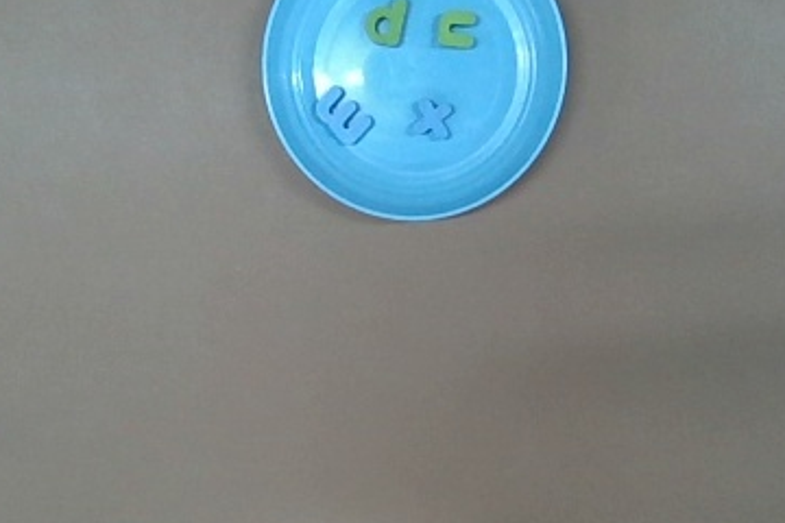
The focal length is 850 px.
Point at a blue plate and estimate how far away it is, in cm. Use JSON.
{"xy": [424, 177], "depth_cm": 58.1}
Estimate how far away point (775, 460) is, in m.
0.621
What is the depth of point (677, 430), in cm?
61.9
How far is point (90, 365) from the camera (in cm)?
62.2
